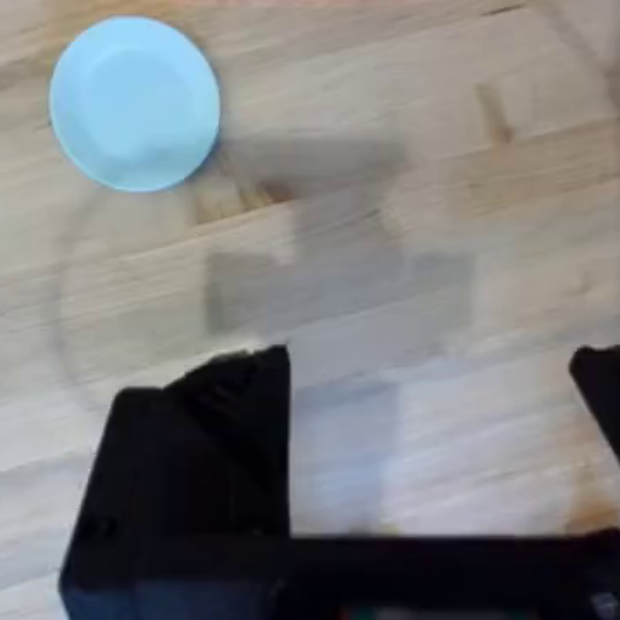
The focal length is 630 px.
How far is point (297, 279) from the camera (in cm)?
46.1
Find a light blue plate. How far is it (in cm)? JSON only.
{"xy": [135, 100], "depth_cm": 43.1}
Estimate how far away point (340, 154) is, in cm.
45.0
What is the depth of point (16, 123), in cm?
43.3
